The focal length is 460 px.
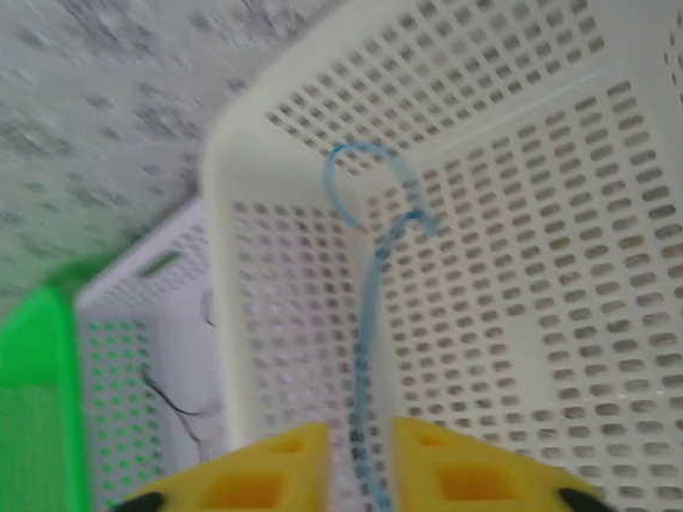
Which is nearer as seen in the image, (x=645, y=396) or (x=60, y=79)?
(x=645, y=396)

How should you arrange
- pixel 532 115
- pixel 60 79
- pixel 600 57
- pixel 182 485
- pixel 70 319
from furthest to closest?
pixel 70 319, pixel 60 79, pixel 532 115, pixel 600 57, pixel 182 485

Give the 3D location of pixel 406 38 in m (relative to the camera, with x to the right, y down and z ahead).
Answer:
(0.031, -0.104, 0.220)

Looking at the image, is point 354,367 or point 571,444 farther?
point 354,367

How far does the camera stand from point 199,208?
12.88 inches

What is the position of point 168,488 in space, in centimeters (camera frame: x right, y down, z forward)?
(-2.5, 3.4, 6.6)

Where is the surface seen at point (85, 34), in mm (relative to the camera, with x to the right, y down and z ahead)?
(-136, -118, 251)

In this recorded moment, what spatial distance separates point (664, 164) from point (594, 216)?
3.7cm

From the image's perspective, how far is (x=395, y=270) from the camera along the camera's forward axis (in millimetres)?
305

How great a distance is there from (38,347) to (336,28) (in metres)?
0.576

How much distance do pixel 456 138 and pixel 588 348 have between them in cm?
14.0

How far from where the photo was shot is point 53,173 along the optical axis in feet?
1.160

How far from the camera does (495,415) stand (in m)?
0.254

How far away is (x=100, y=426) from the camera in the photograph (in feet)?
1.394

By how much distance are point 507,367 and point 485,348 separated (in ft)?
0.050

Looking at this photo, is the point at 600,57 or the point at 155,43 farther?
the point at 155,43

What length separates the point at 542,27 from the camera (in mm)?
214

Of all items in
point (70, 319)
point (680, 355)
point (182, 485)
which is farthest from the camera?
point (70, 319)

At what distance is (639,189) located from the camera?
0.217 metres

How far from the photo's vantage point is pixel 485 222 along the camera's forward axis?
0.876 ft

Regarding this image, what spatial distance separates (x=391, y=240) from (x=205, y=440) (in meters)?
0.274

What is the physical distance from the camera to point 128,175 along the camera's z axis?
38.0cm

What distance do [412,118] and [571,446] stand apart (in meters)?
0.197
